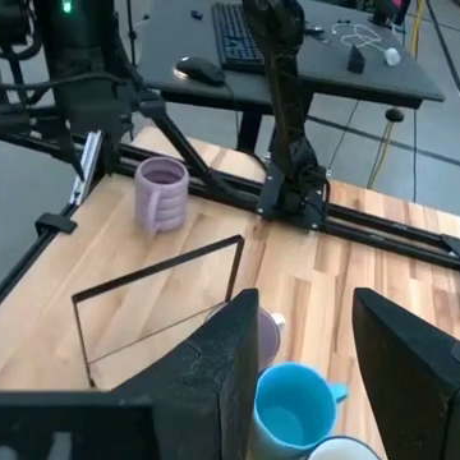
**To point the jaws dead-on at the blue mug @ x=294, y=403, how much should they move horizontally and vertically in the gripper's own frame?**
15 millimeters to the right, then 287 millimeters down

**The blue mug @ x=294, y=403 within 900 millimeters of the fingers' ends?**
Yes

